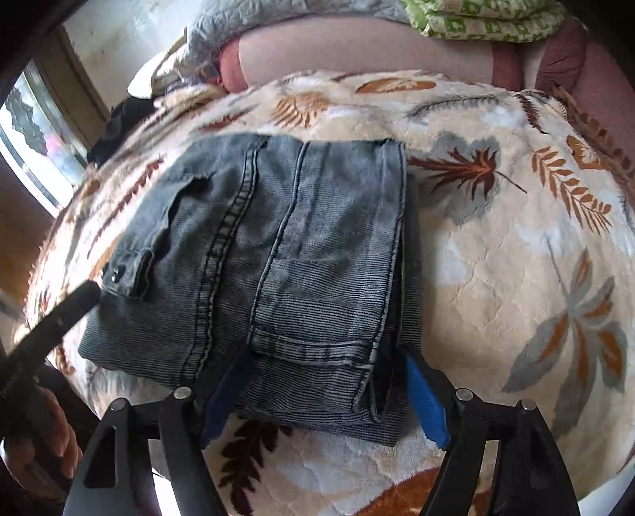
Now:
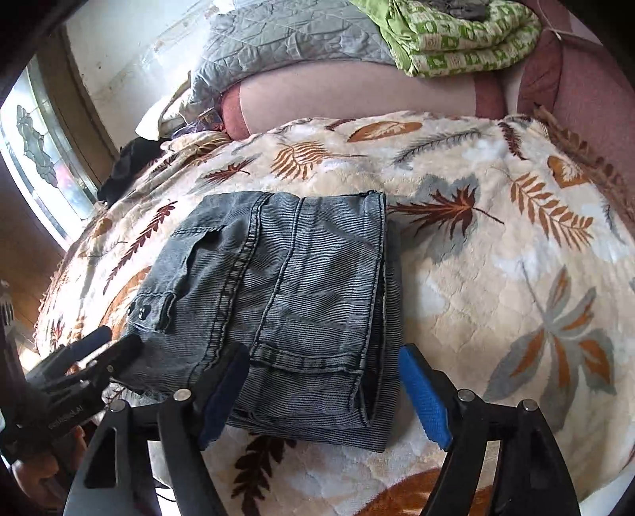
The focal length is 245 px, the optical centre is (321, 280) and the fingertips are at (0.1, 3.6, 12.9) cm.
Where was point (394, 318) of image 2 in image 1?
[413, 289]
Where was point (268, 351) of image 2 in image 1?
[266, 339]
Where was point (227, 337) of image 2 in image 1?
[216, 311]
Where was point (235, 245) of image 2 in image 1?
[226, 196]
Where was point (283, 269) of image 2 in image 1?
[282, 227]
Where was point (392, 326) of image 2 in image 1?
[411, 299]
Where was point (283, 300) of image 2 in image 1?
[282, 267]
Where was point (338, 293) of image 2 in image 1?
[349, 258]
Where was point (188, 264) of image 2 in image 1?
[170, 216]
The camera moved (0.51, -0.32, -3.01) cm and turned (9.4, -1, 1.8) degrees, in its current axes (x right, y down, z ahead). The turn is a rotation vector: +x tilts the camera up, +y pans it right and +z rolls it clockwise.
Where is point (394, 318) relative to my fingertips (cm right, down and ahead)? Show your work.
Same point in image 1: (413, 289)
Lens distortion: small
Without the rotation = (413, 289) rotated by (-9.4, 1, -1.8) degrees = (421, 327)
Parallax in x = 421 − 394 = 27 px
Pixels from centre = 421 − 321 = 100 px
Depth = (focal length × move right − pixels from centre × move ahead) ÷ parallax = (245 × 0.51 − 100 × (-3.01)) ÷ 27 = (124.95 − (-301)) ÷ 27 = 425.95 ÷ 27 = 15.8 cm
Right of the camera ≈ 4.9 cm
Down from the camera ≈ 2.6 cm
From the fingertips = (right, down, depth) − fingertips = (4.9, 2.6, 15.8) − (0.1, 3.6, 12.9) = (4.8, -1.0, 2.9) cm
Is that point where the fingertips would close? no
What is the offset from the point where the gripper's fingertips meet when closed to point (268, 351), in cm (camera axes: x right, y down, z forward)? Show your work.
Same point in image 1: (266, 339)
Lens distortion: too large to triangulate
Estimated depth ≈ 14.0 cm
Right of the camera ≈ -3.2 cm
Down from the camera ≈ 4.3 cm
From the fingertips = (right, down, depth) − fingertips = (-3.2, 4.3, 14.0) − (0.1, 3.6, 12.9) = (-3.3, 0.7, 1.1) cm
Is that point where the fingertips would close? maybe
